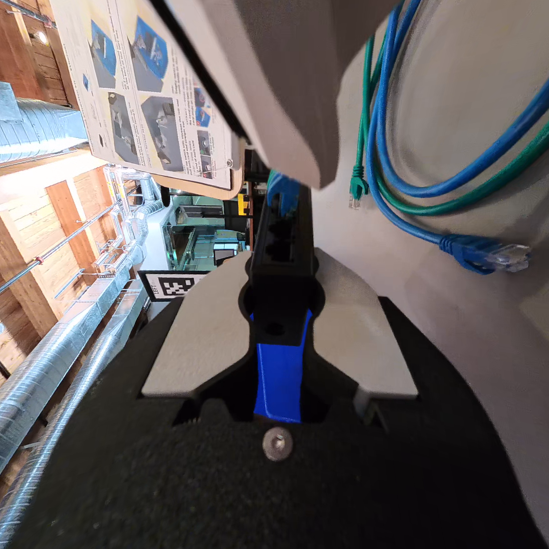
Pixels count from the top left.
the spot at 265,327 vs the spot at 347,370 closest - The spot at 347,370.
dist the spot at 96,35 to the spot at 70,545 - 26.8 inches.
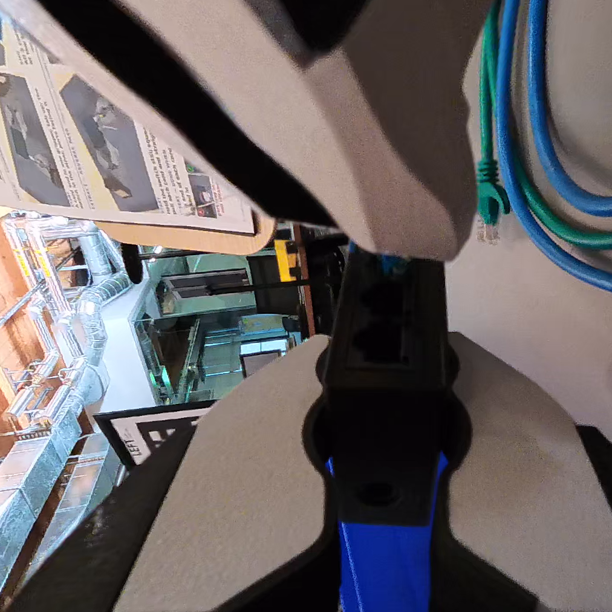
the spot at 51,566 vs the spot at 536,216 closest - The spot at 51,566.
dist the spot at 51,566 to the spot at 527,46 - 9.6 inches.
